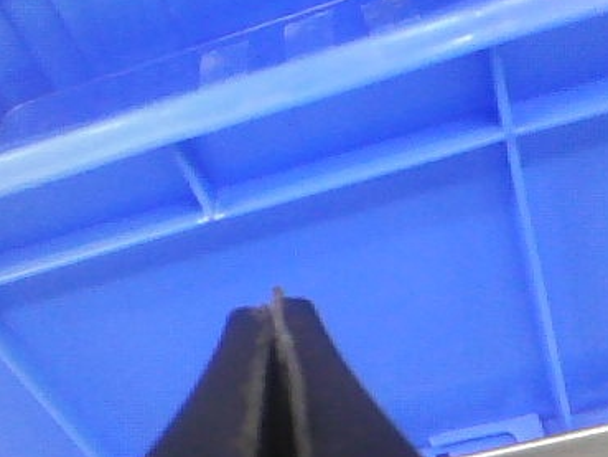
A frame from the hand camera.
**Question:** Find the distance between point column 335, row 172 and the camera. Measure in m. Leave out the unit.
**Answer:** 0.165

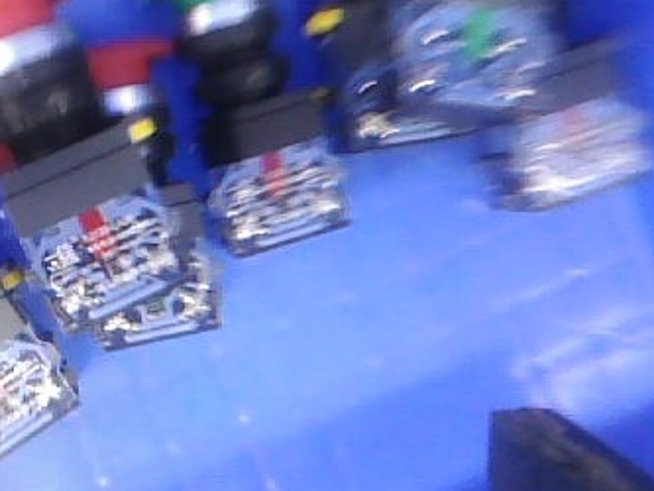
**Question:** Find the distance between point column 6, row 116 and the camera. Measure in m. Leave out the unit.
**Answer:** 0.215

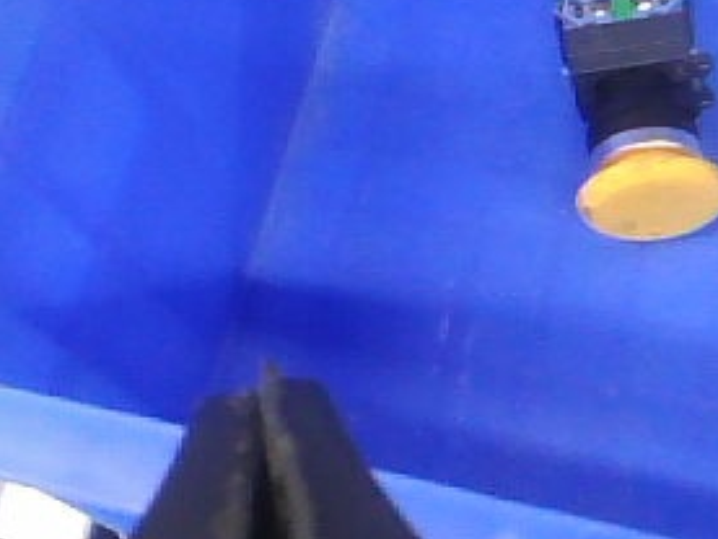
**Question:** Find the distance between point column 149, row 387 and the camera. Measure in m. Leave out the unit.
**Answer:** 0.324

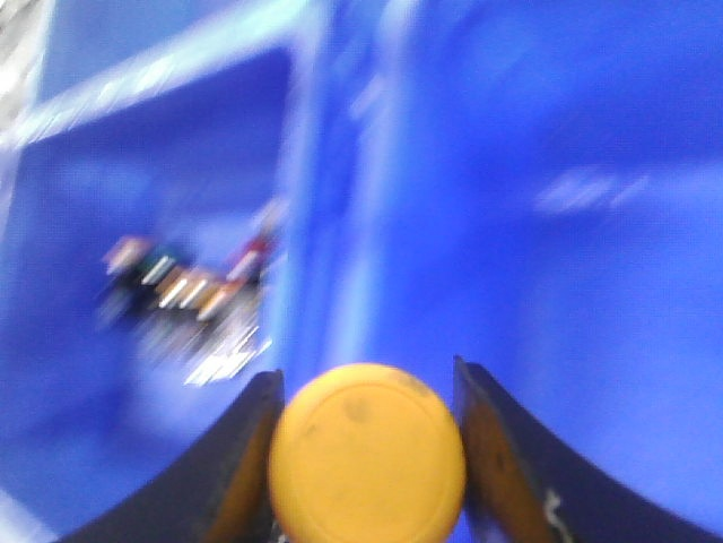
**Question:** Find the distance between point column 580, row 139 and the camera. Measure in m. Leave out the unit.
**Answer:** 0.290

